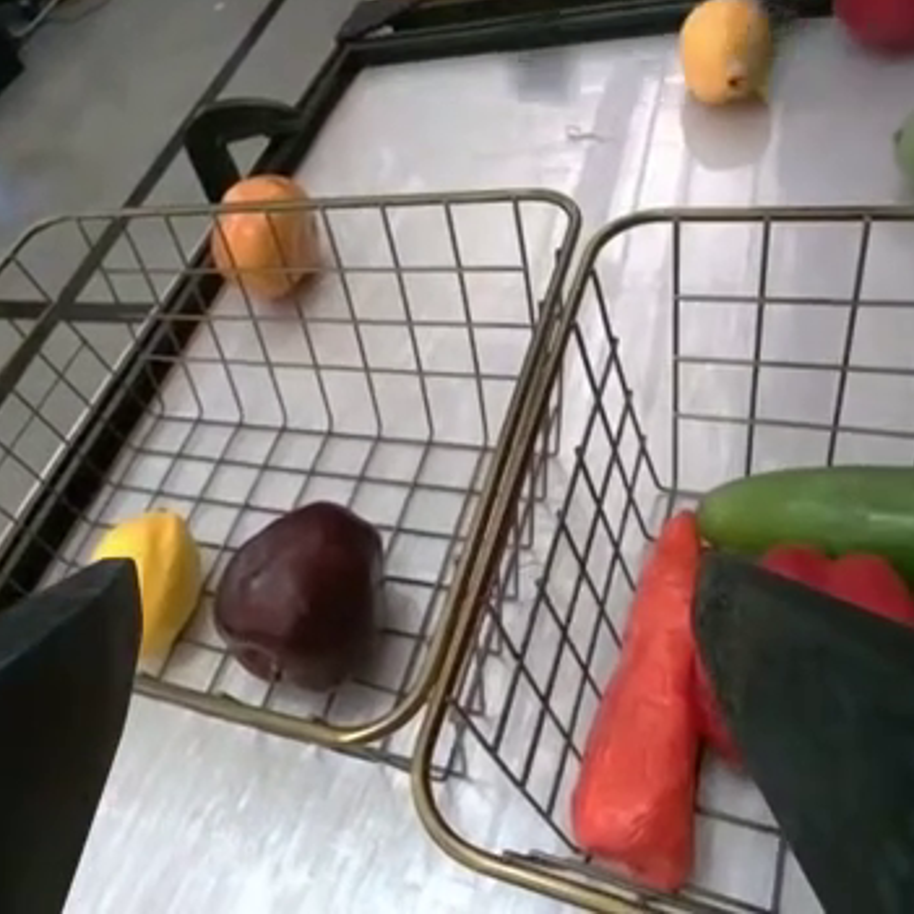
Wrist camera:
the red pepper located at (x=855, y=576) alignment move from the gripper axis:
right: 15.5 cm and down: 7.3 cm
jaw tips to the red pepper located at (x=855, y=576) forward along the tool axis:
14.3 cm
